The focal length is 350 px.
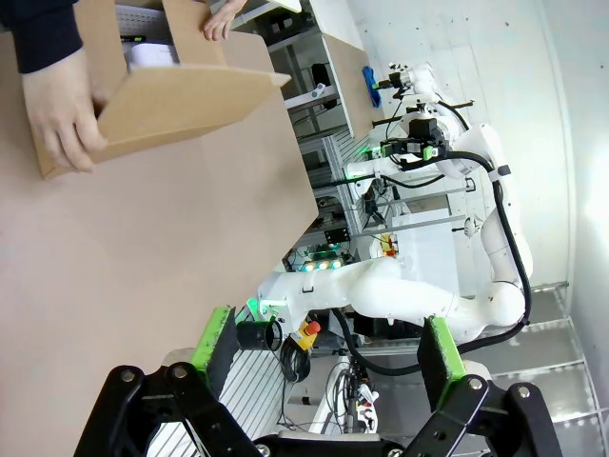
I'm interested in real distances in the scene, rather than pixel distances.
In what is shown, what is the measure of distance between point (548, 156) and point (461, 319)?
107.25 inches

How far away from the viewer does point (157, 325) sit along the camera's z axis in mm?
494

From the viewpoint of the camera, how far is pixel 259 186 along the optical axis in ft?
2.670

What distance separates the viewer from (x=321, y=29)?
5.041ft

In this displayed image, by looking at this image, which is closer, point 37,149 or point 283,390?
point 37,149

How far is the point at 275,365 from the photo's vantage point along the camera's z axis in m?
0.994

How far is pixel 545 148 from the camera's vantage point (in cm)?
249.3

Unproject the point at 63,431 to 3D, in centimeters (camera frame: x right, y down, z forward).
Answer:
(-30.5, 25.0, 30.6)

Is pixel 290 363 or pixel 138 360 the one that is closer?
pixel 138 360

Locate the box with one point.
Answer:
(161, 96)

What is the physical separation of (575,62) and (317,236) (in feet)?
8.037

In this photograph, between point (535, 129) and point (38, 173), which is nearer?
point (38, 173)

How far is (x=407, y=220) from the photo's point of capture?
1922mm

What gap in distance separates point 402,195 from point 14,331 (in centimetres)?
261.3

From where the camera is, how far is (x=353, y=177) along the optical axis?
181.2 cm

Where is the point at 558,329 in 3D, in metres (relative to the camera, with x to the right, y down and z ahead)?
(2.363, 0.899, 2.535)

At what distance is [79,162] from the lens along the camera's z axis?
11.74 inches

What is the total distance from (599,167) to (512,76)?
1.060 meters
